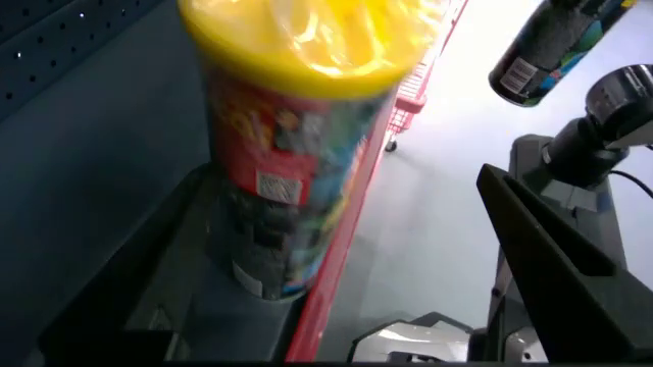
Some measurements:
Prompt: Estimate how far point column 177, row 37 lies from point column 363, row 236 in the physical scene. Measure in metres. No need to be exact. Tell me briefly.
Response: Between point column 363, row 236 and point column 177, row 37, the distance is 1.14 metres.

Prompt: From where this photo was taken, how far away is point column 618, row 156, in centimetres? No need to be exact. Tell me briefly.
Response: The estimated depth of point column 618, row 156 from the camera is 44 centimetres.

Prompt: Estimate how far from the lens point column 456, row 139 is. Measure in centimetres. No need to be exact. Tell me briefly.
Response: The estimated depth of point column 456, row 139 from the camera is 177 centimetres.

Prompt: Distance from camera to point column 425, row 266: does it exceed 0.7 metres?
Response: yes

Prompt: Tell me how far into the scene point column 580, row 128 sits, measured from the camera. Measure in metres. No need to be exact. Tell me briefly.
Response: From where the picture was taken, point column 580, row 128 is about 0.45 metres away.

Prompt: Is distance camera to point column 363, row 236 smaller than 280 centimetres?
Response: yes

